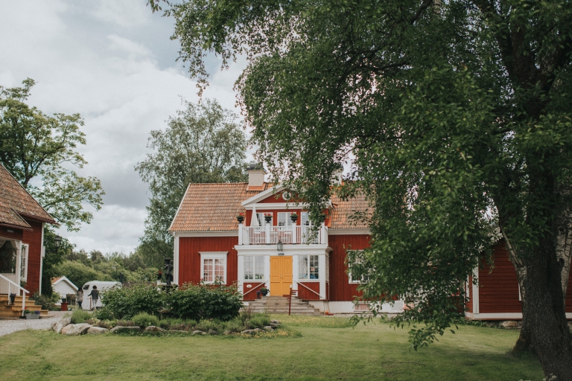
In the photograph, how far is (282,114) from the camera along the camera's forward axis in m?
9.42

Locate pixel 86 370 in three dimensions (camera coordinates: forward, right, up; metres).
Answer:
(10.05, -3.62, -3.26)

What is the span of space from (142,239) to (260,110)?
26.4m

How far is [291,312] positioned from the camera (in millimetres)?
24031

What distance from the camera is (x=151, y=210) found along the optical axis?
3553cm

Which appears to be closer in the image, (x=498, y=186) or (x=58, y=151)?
(x=498, y=186)

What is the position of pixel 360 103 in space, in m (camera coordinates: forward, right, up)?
(10.55, 1.42, 1.65)

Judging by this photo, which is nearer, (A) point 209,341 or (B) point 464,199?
(B) point 464,199

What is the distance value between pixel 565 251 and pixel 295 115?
636 centimetres

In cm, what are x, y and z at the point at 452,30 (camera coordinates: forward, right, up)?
(949, 285, 273)

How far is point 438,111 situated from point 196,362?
6447 millimetres

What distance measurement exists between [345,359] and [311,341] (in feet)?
7.03

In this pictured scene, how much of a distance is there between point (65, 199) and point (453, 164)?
1161 inches

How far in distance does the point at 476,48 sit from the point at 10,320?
1667cm

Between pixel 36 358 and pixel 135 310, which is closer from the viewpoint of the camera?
pixel 36 358

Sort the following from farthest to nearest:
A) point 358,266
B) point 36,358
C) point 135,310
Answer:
point 135,310
point 36,358
point 358,266

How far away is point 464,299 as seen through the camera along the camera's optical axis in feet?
27.6

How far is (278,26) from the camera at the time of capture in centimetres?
1056

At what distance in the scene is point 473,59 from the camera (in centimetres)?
909

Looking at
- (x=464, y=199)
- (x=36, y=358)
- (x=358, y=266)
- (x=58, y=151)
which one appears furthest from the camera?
(x=58, y=151)

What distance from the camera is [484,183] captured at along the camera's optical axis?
24.4 ft

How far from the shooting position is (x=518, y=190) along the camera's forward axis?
839 cm

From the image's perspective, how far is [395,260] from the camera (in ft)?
25.0
